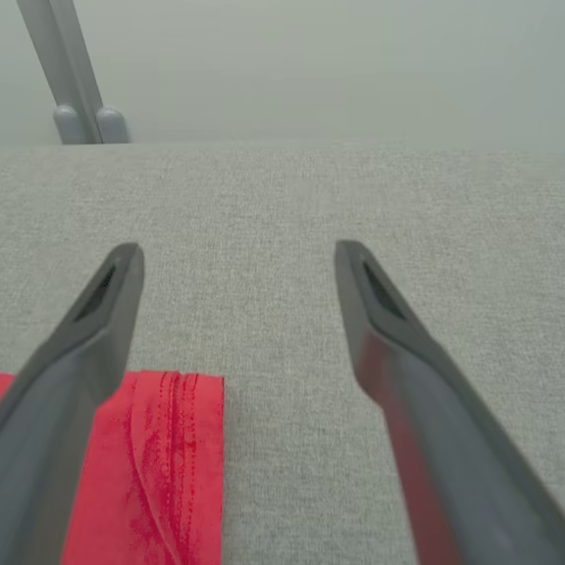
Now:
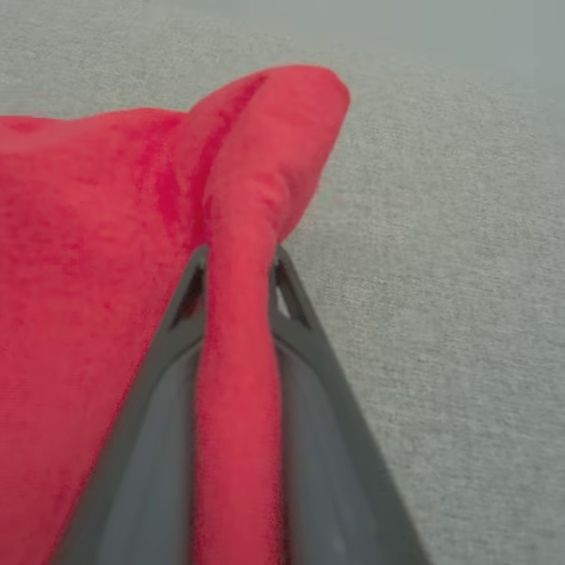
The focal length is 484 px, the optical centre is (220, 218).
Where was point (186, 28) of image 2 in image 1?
[83, 183]
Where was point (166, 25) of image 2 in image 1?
[68, 183]
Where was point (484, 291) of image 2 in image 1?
[270, 391]
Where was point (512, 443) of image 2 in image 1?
[261, 518]
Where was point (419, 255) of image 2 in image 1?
[223, 368]
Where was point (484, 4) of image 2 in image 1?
[390, 51]
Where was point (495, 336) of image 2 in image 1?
[269, 430]
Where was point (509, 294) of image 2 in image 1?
[291, 390]
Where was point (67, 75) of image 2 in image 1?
out of view
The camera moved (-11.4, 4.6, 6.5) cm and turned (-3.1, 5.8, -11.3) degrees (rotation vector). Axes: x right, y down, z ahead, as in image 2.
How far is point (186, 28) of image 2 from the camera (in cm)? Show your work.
Match in image 1: (83, 183)
Lens distortion: small
Corrected for the turn = (83, 183) rotated by (3.1, -5.8, 11.3) degrees = (40, 123)
Shift in x = 40 - 186 = -146 px
Pixels from centre = 40 - 220 = -180 px
Depth = (focal length * move right - pixels from centre * move ahead) / shift = (484 * (-11.4) - (-180) * 6.5) / (-146) = (-5517.6 - (-1170)) / (-146) = -4347.6 / (-146) = 29.8 cm
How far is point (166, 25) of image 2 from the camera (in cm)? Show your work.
Match in image 1: (68, 183)
Lens distortion: small
Corrected for the turn = (68, 183) rotated by (3.1, -5.8, 11.3) degrees = (24, 119)
Shift in x = 24 - 166 = -142 px
Pixels from centre = 24 - 220 = -196 px
Depth = (focal length * move right - pixels from centre * move ahead) / shift = (484 * (-11.4) - (-196) * 6.5) / (-142) = (-5517.6 - (-1274)) / (-142) = -4243.6 / (-142) = 29.9 cm
